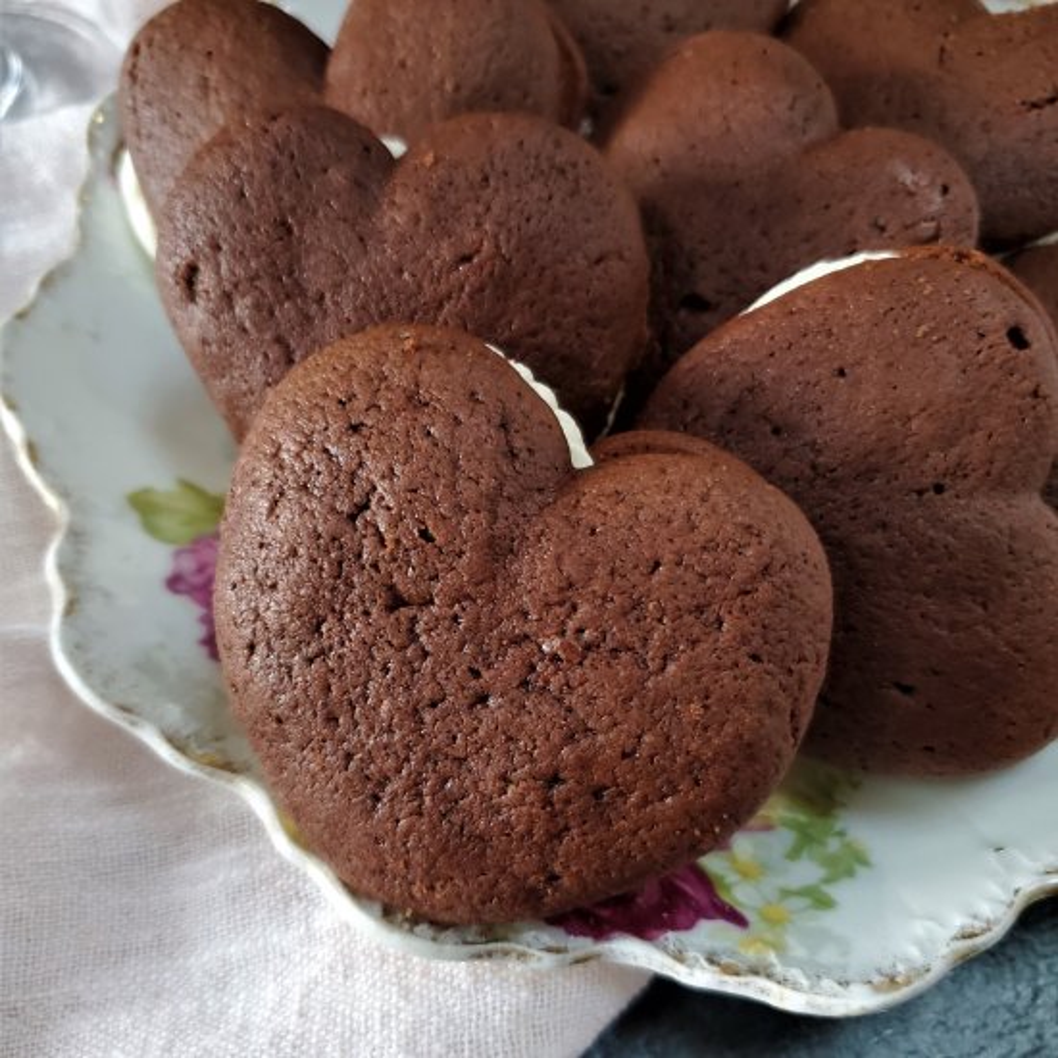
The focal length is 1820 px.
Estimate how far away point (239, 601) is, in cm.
22.3
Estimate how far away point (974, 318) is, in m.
0.224
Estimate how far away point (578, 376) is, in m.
0.245
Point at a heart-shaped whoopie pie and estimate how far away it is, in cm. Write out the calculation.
Location: (504, 631)
Opposite edges: (233, 481), (776, 781)
Size in the image = sqrt((776 - 233)^2 + (781 - 481)^2) = 620 px
Actual size: about 7.3 cm
Depth = focal length * actual size / size in the image = 1820 * 7.3 / 620 = 21.4 cm
